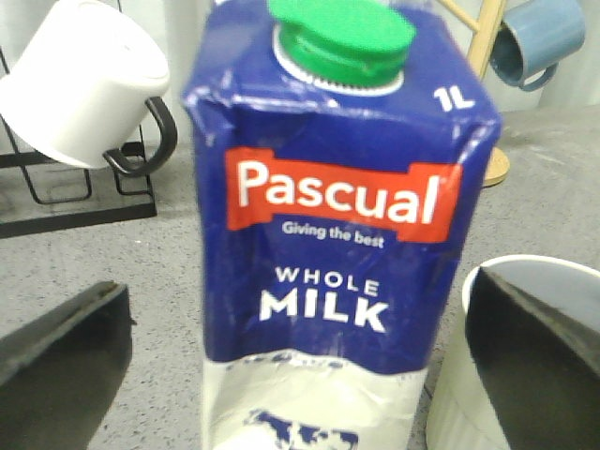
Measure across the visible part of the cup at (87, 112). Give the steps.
Actual size ≈ 11.3 cm
Endpoints: (55, 158), (145, 33)
Size in pixels = √((145 − 55)² + (158 − 33)²) = 154 px
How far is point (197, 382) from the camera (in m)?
0.259
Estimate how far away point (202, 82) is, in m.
0.090
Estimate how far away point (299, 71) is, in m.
0.095
